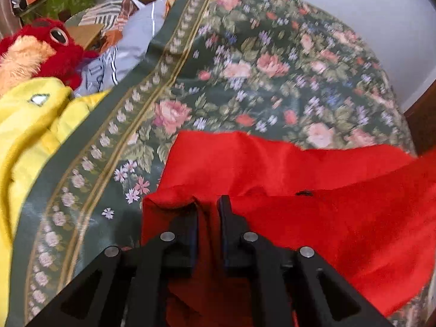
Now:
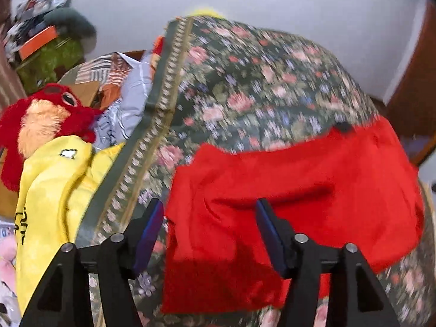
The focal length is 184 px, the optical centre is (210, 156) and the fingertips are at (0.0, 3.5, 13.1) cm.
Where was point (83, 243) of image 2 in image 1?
[25, 238]
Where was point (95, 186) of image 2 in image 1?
[54, 147]
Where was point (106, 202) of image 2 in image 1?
[65, 175]
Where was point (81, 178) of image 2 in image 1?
[41, 133]
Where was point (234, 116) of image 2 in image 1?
[267, 78]
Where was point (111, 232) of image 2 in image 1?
[64, 226]
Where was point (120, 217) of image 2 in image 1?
[83, 201]
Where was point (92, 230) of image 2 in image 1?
[37, 219]
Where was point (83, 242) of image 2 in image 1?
[25, 236]
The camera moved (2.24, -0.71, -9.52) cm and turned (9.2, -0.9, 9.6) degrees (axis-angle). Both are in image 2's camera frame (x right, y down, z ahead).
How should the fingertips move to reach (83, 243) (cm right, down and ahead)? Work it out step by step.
Same point in image 1: (25, 238)
Lens distortion: too large to triangulate
Depth by eye ≈ 15.7 cm
Right of the camera ≈ -14.6 cm
Down from the camera ≈ 10.0 cm
Offset = (right, down, depth) - fingertips = (-14.6, 10.0, 15.7) - (0.0, 3.5, 13.1) = (-14.6, 6.5, 2.6) cm
Is that point where the fingertips would close? no
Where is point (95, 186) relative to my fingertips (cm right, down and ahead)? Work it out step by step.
Same point in image 1: (54, 147)
Lens distortion: too large to triangulate
Depth by eye ≈ 22.2 cm
Right of the camera ≈ -16.3 cm
Down from the camera ≈ 4.3 cm
Offset = (right, down, depth) - fingertips = (-16.3, 4.3, 22.2) - (0.0, 3.5, 13.1) = (-16.3, 0.8, 9.1) cm
Is that point where the fingertips would close? no
